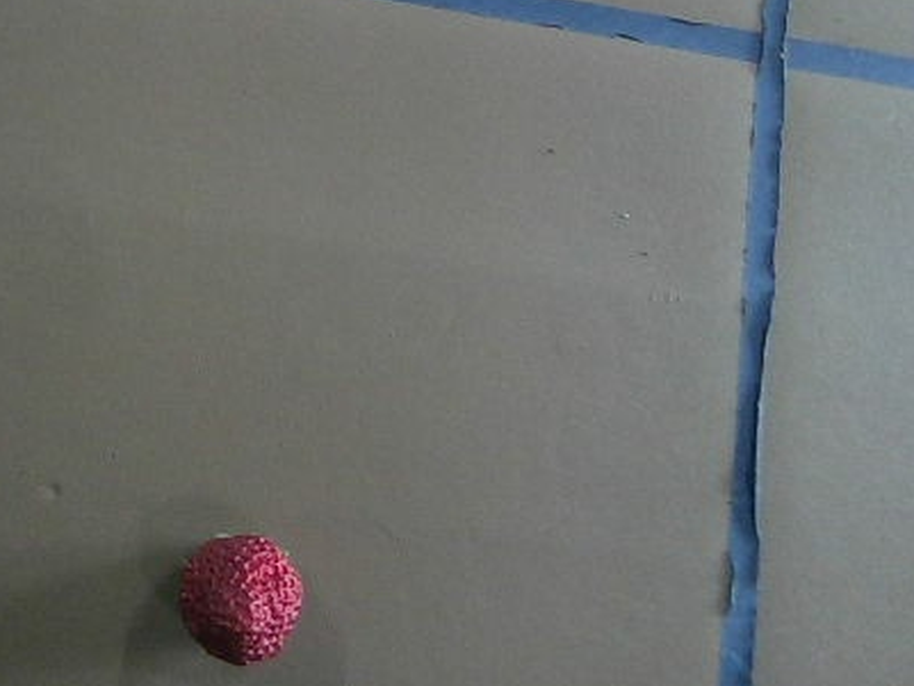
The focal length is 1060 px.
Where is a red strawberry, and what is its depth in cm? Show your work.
Location: (242, 591)
Edges: (241, 536), (241, 664)
Span in the image = 664 − 536 = 128 px
Real span ≈ 3.0 cm
Depth = focal length × real span / span in the image = 1060 × 3.0 / 128 = 24.8 cm
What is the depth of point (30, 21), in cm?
30.6
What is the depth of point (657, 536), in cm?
30.1
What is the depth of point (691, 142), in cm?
32.0
